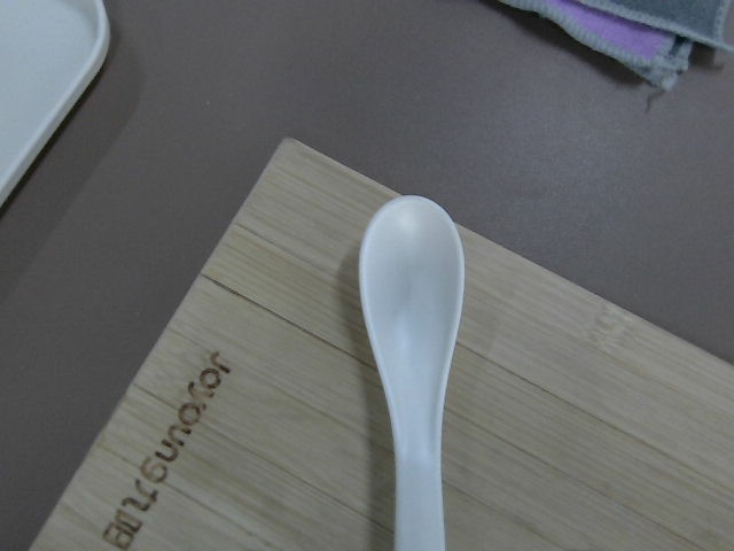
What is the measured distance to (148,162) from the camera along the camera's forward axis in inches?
8.63

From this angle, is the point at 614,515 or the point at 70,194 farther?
the point at 70,194

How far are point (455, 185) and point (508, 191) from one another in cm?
2.2

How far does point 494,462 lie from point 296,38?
19.2 centimetres

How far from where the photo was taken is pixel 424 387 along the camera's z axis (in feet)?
0.577

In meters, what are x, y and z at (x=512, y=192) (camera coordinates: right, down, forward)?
(0.060, -0.034, 0.222)

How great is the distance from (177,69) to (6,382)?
14.3 centimetres

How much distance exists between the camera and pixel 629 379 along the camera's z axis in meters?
0.192

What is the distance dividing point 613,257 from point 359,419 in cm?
12.3

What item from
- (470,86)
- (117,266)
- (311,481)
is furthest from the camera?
(470,86)

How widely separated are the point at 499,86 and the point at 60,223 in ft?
0.631

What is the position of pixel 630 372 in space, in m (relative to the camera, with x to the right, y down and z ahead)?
(0.095, 0.036, 0.192)

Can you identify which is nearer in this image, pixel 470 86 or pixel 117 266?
pixel 117 266

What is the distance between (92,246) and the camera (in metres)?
0.211

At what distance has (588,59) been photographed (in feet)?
0.777

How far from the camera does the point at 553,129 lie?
22.9cm

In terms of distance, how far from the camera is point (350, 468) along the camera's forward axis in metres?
0.182

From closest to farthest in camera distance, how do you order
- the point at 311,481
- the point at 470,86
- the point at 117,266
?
the point at 311,481 → the point at 117,266 → the point at 470,86

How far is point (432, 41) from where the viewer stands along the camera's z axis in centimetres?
23.6

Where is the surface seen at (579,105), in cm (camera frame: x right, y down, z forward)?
(9.2, -7.4, 23.2)

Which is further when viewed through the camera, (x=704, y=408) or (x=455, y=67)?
(x=455, y=67)

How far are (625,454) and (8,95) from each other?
0.280 meters

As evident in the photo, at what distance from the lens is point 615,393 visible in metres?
0.191
